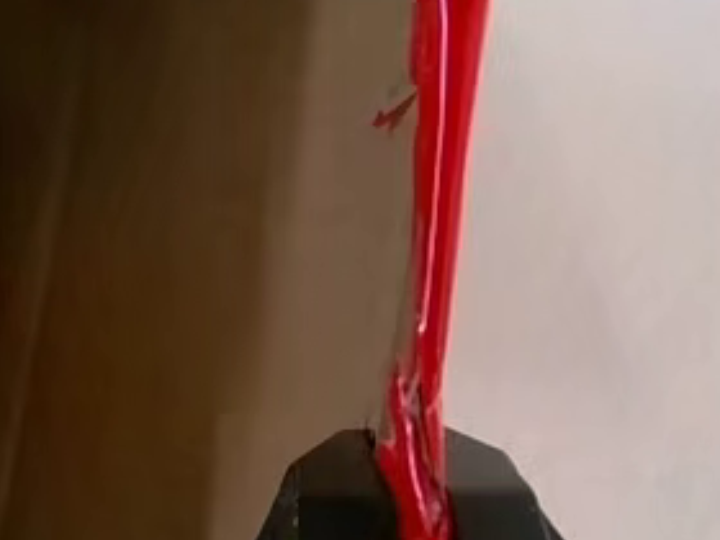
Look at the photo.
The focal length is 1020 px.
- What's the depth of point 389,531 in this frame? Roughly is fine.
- ~0.07 m
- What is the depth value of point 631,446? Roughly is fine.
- ~0.17 m
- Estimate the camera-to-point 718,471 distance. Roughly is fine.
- ~0.17 m
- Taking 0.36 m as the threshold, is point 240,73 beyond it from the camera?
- Nope
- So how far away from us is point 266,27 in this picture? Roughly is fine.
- ~0.16 m
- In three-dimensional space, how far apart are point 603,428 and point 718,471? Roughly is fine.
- ~0.02 m
